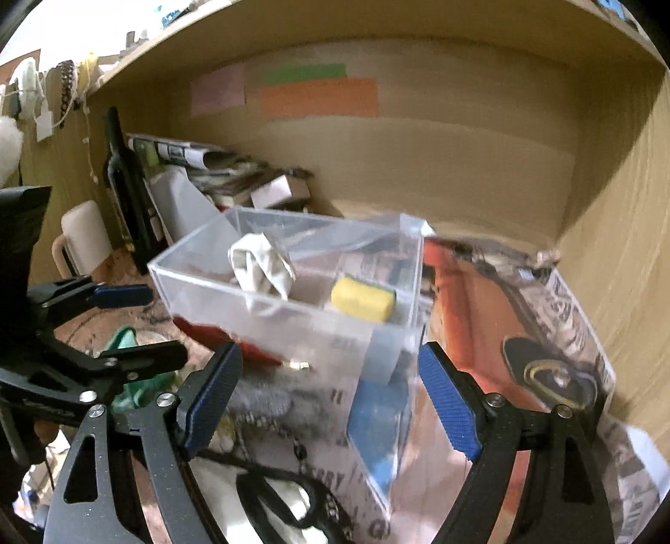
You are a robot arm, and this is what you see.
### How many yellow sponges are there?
There is one yellow sponge.

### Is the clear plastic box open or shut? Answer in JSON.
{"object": "clear plastic box", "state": "open"}

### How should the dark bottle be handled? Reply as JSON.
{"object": "dark bottle", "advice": "grip it firmly around the body, keep it upright and avoid knocking it, as it may be glass"}

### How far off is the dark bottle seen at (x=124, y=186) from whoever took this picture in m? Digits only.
0.295

